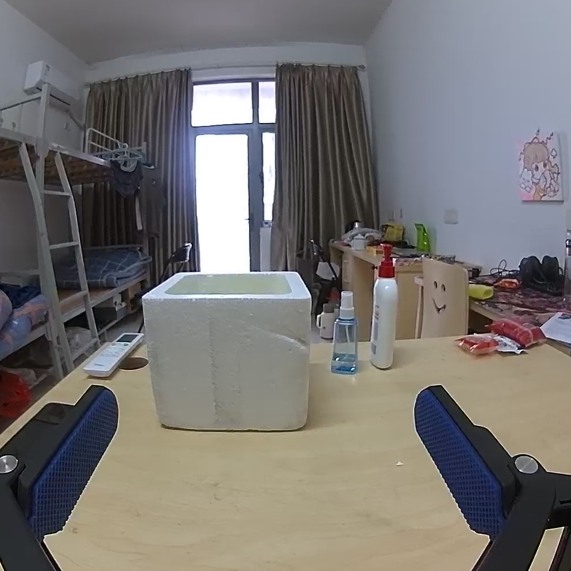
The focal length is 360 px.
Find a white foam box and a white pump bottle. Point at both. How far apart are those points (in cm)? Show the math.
White foam box: at (229, 353), depth ≈ 36.5 cm
White pump bottle: at (384, 310), depth ≈ 52.8 cm
Gap across the image ≈ 22.5 cm
Depth gap = 52.8 - 36.5 = 16.3 cm
Distance = sqrt(gap across the image^2 + depth gap^2) = sqrt(22.5^2 + 16.3^2) = 27.8 cm
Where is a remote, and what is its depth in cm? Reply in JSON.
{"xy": [114, 353], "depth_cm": 57.1}
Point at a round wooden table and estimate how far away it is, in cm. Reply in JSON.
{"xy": [263, 517], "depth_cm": 25.1}
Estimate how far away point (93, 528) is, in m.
0.218
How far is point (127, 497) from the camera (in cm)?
26.4
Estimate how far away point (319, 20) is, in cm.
291.7
